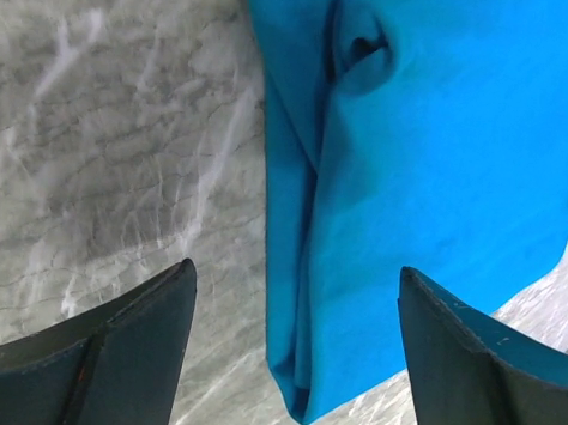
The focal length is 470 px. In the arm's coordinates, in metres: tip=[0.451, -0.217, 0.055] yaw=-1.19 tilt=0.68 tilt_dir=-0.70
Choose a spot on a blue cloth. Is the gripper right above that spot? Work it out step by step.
Blue cloth: pixel (458, 73)
Spot straight below the gripper: (239, 219)
Gap right in the picture ≈ 0.073 m
Gap up in the picture ≈ 0.050 m
Picture right, in the arm's axes = (cos(yaw), sin(yaw)) = (cos(-1.19), sin(-1.19)) = (0.372, -0.928)
Picture up, in the arm's axes = (-sin(yaw), cos(yaw)) = (0.928, 0.372)
Move = gap right × picture right + gap up × picture up = 0.073 × (0.372, -0.928) + 0.050 × (0.928, 0.372) = (0.074, -0.049) m
Target = tip + move = (0.451, -0.217) + (0.074, -0.049) = (0.525, -0.266) m
Distance to move = √(0.074² + (-0.049)²) = 0.089 m
Lined up (within 0.02 m)? 0.089 ≥ 0.02, so no
